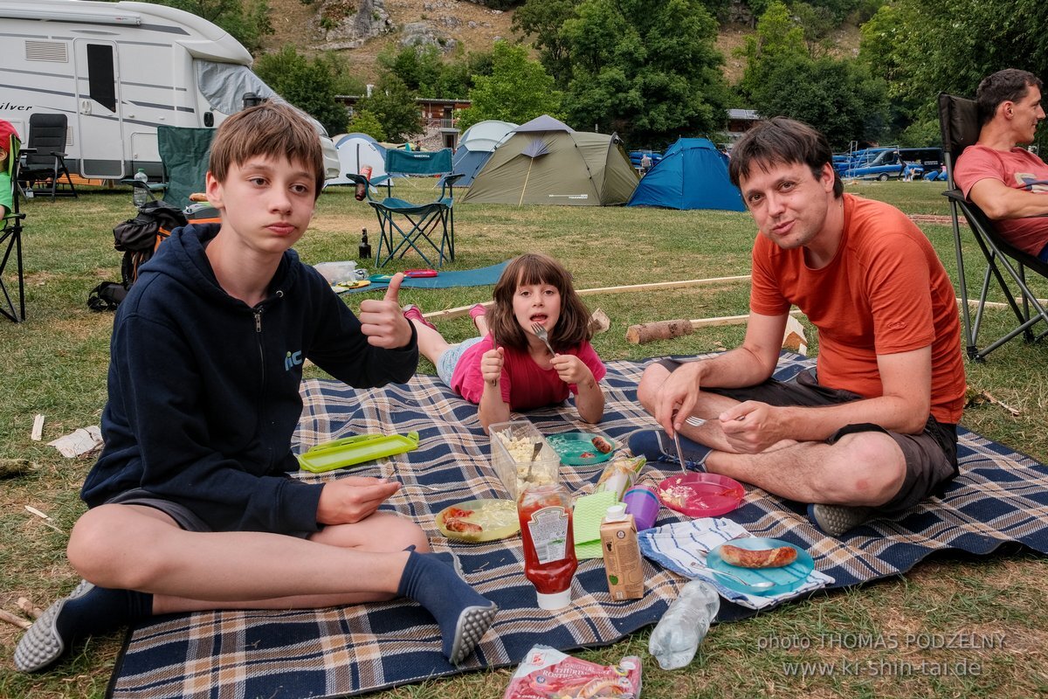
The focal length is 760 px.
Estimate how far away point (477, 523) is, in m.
2.639
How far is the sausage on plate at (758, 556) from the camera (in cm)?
227.7
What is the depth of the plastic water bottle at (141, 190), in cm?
659.8
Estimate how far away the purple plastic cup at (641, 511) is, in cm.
261.3
